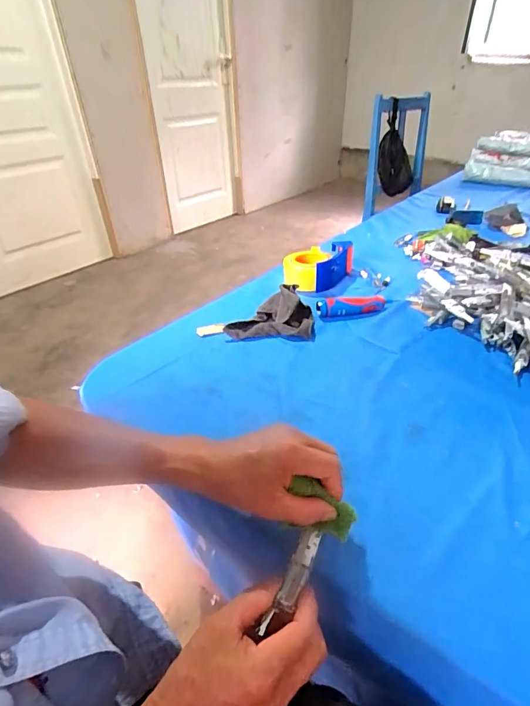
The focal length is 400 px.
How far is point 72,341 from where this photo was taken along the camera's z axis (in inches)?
72.53

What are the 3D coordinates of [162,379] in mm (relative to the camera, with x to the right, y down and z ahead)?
(-147, 42, 596)

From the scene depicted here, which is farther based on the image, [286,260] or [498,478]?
[286,260]

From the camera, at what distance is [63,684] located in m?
0.310

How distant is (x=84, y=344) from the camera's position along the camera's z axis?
1.836 meters

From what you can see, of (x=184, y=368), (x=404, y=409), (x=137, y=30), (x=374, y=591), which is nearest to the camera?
(x=374, y=591)

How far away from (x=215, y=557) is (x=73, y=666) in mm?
360

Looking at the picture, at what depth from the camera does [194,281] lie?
90.93 inches

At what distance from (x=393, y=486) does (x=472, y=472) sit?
9.1 centimetres

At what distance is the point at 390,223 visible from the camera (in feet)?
3.817

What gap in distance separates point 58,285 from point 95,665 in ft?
7.496

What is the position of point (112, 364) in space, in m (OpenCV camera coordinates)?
(-0.227, 0.021, 0.623)

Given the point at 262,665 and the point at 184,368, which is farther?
the point at 184,368

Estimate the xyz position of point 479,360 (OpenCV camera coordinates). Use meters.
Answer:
(0.333, 0.014, 0.602)

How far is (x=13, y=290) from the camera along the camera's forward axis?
7.112 ft

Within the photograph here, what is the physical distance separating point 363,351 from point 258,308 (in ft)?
0.679

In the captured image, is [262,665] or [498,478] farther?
[498,478]

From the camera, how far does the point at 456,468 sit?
1.436ft

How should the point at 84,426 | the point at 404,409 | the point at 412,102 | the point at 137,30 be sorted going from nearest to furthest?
the point at 84,426, the point at 404,409, the point at 412,102, the point at 137,30

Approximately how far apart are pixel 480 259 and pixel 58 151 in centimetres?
229.9

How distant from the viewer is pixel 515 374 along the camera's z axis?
0.566 metres

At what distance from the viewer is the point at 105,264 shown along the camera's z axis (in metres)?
2.511

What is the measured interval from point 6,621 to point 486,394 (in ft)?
1.889
